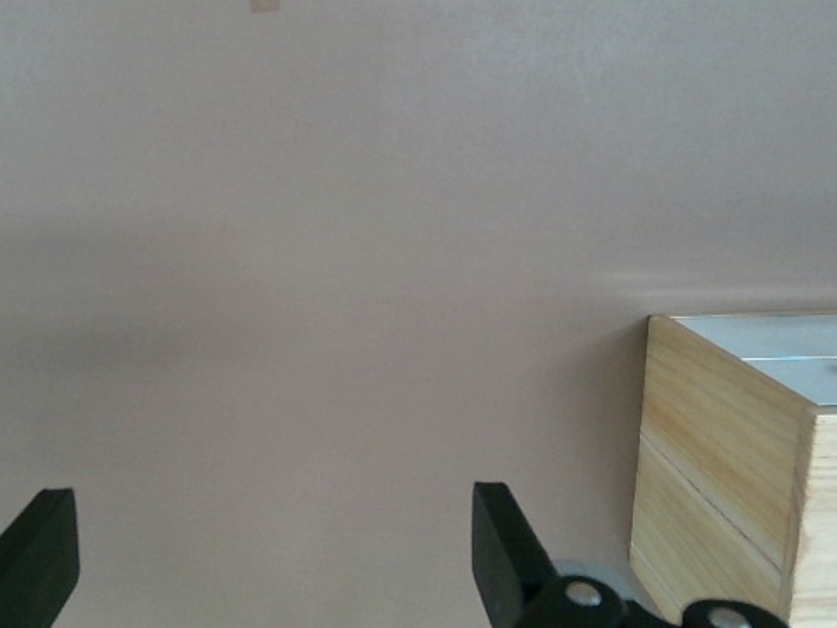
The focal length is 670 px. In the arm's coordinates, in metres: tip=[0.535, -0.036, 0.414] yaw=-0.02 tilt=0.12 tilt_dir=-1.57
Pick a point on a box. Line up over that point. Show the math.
Box: pixel (747, 471)
Where the gripper would land: (306, 214)
Offset right in the image ≈ 0.308 m
Offset up in the image ≈ -0.162 m
Image right, in the arm's axes = (cos(yaw), sin(yaw)) = (cos(-0.02), sin(-0.02)) = (1.000, -0.020)
Image up, in the arm's axes = (-sin(yaw), cos(yaw)) = (0.020, 1.000)
Move = offset right × image right + offset up × image up = 0.308 × (1.000, -0.020) + (-0.162) × (0.020, 1.000) = (0.305, -0.168) m
Target = tip + move = (0.535, -0.036) + (0.305, -0.168) = (0.840, -0.204) m
Distance to move = √(0.305² + (-0.168)²) = 0.348 m
Lined up already (within 0.02 m)? 0.348 ≥ 0.02, so no
